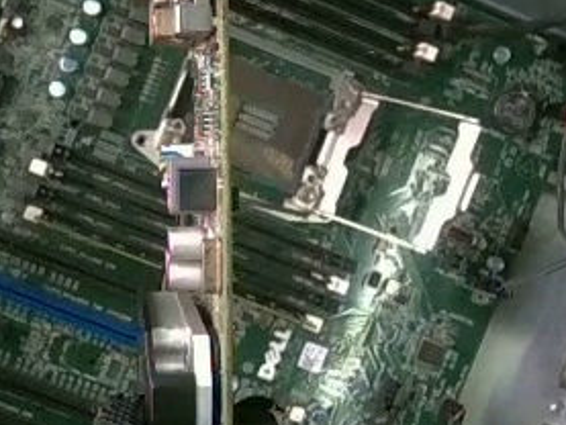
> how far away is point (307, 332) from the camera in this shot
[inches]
15.6
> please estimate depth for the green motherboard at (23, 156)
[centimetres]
36.3
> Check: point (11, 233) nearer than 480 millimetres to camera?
yes
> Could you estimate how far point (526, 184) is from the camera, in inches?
16.3
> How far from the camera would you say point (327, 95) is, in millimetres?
389
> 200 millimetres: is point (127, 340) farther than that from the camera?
yes
